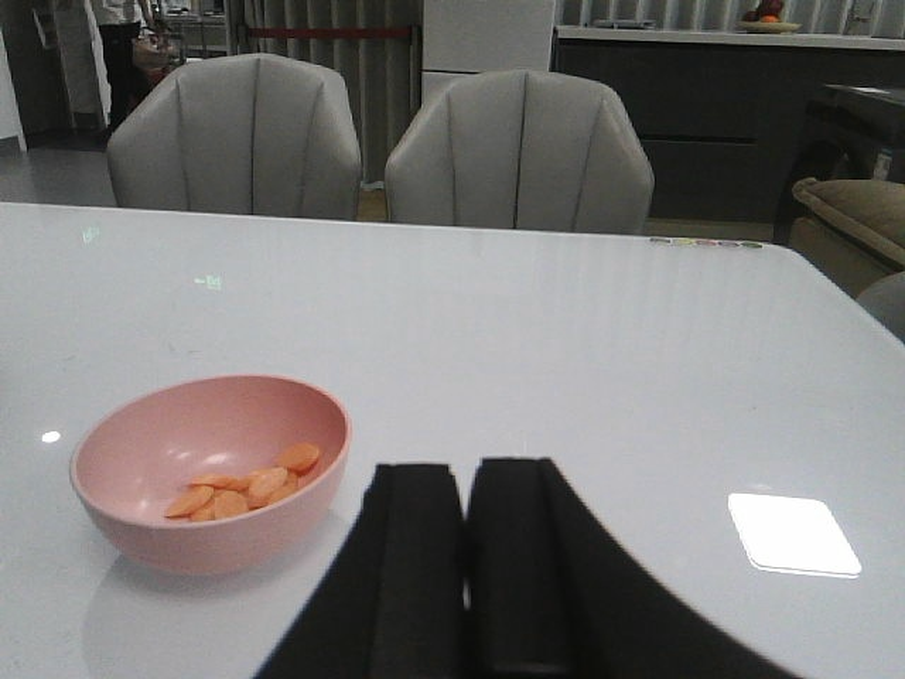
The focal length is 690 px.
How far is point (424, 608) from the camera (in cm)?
7.7
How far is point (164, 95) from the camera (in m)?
1.334
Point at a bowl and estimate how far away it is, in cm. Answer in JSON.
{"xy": [218, 425], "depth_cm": 40.7}
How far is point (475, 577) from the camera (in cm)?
8.4
